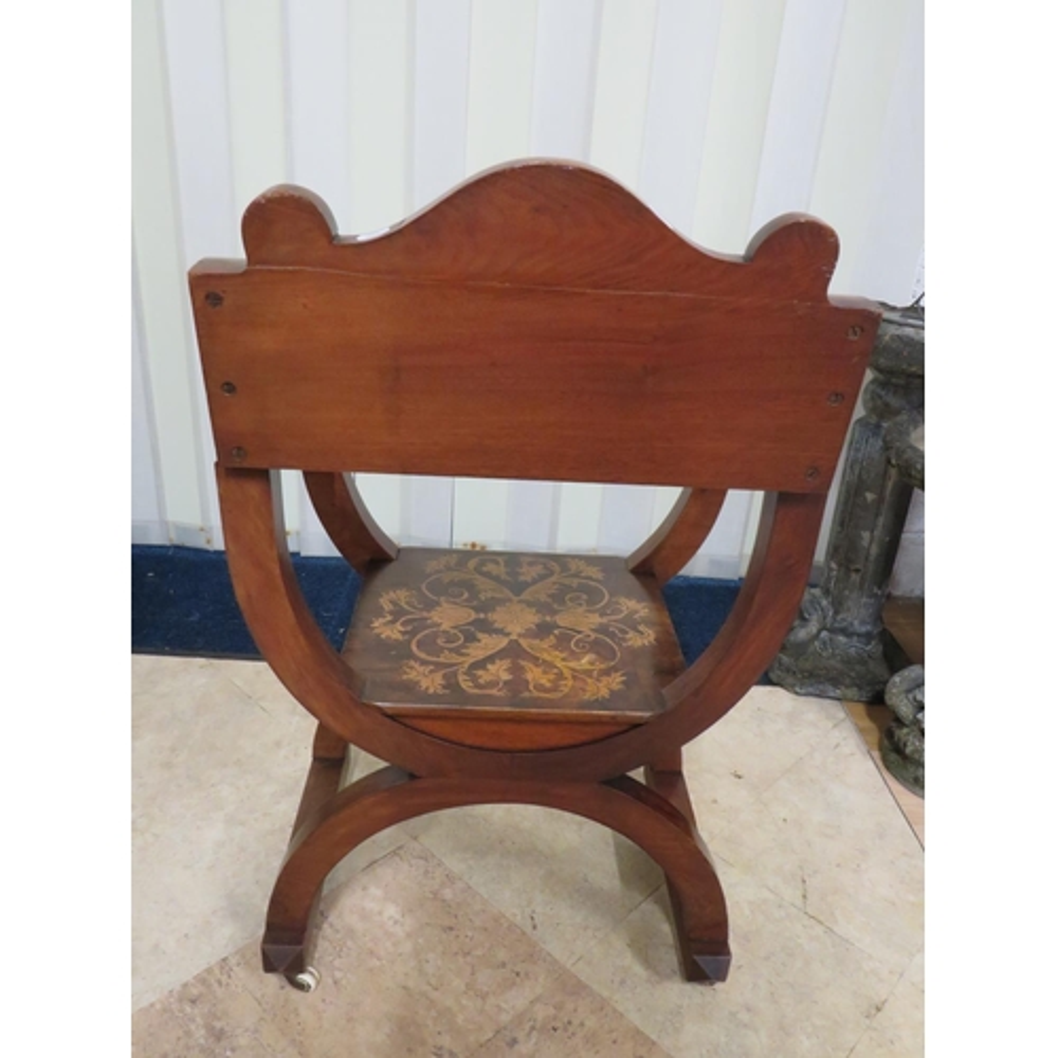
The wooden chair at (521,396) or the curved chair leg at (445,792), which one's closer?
the wooden chair
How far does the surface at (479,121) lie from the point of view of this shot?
216cm
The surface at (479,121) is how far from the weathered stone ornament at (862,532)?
86cm
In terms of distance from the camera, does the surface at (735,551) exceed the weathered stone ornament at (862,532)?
yes
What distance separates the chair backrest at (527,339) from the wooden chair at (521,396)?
6cm
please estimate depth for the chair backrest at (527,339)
129cm
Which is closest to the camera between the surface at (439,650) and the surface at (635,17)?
the surface at (439,650)
